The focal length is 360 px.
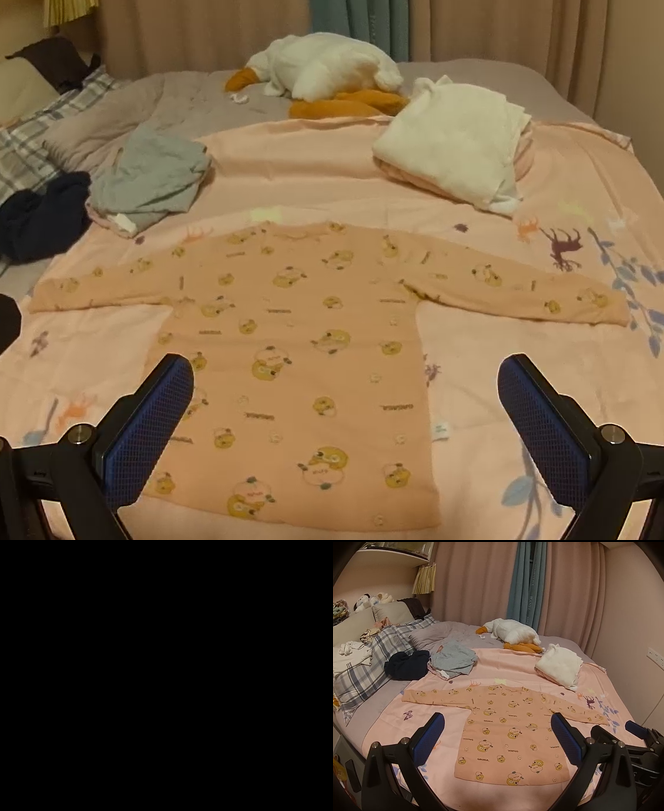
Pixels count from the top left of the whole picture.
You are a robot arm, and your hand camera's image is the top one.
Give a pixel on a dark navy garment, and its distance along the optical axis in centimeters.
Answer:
[38, 219], 60.3 centimeters

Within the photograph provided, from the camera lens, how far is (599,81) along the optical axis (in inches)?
44.73

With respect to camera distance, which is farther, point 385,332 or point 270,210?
point 270,210

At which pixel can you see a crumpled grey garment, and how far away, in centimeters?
(148,179), 69.5 centimeters

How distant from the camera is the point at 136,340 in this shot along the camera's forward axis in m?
0.46

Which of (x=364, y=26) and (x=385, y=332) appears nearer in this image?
(x=385, y=332)

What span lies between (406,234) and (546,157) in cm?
38.6

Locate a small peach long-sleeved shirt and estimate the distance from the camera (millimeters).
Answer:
(303,348), 431 millimeters

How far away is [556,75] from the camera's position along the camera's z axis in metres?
1.17

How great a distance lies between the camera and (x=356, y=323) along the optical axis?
459mm

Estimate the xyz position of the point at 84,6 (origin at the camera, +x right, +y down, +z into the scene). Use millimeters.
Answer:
(-1054, -1065, 933)

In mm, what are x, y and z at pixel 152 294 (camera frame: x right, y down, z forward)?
(-285, 41, 525)

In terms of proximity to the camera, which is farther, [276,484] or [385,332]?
[385,332]

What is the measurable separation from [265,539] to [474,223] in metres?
0.55

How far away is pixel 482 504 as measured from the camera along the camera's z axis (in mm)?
273

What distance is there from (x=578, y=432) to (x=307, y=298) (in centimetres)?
44.4

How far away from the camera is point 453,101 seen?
61.4 cm

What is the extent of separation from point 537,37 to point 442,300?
133.6 cm

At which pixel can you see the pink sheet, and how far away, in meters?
(642, 378), 0.328 meters

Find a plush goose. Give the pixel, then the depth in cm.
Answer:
[325, 75], 81.4 cm

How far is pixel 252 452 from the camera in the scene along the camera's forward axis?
33.6 cm

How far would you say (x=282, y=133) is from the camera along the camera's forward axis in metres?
0.75
